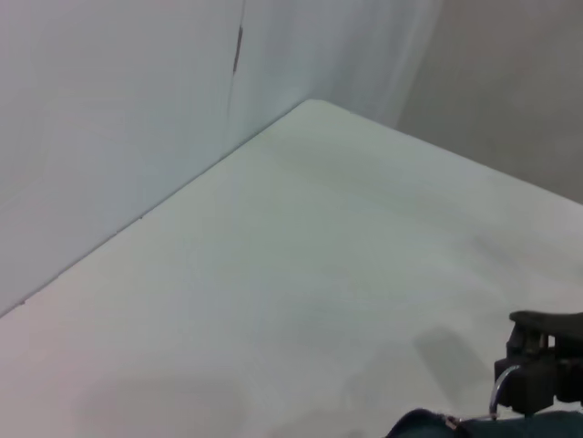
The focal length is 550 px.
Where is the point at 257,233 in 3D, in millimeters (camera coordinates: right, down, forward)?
(-27, 11, 518)

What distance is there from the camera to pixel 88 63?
0.345 metres

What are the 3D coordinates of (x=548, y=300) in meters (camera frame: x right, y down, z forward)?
(0.251, 0.075, 0.534)

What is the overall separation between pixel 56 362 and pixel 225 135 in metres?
0.287

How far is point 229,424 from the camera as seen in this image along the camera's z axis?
36.3 cm

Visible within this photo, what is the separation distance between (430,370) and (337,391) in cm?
8.3

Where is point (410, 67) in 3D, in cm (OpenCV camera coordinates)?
(29.5, -36.7, 132.4)

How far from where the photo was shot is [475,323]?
48.8 centimetres

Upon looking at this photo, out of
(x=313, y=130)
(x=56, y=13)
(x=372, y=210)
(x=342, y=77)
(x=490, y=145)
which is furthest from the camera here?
(x=490, y=145)

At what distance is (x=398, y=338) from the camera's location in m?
0.454

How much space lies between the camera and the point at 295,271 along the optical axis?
0.489 metres

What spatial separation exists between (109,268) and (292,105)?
0.364 metres

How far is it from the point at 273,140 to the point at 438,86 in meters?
0.932

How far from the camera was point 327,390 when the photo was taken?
0.401 meters

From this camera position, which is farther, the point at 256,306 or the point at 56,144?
the point at 256,306

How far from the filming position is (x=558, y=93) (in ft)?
4.486

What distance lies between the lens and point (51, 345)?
0.379 m

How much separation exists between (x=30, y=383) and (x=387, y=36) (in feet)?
2.780

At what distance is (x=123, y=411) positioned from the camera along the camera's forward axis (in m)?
0.355

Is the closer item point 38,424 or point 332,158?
point 38,424

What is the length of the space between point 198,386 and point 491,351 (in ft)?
0.810

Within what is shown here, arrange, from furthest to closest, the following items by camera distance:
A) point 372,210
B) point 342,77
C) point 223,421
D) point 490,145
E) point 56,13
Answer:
point 490,145, point 342,77, point 372,210, point 223,421, point 56,13
